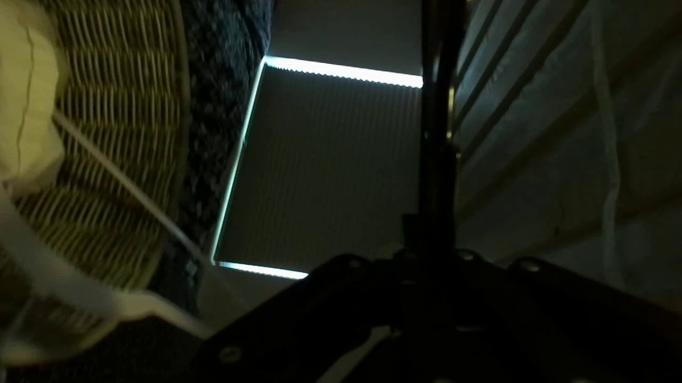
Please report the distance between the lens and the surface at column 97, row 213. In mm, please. 318 millimeters
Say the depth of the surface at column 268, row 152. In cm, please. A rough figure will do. 122 centimeters
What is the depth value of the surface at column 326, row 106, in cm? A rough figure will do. 125 centimeters
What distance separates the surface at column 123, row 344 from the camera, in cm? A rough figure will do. 53 centimeters
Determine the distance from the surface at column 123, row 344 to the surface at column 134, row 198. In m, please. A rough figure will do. 0.30 meters
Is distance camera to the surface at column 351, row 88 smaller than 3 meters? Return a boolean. true
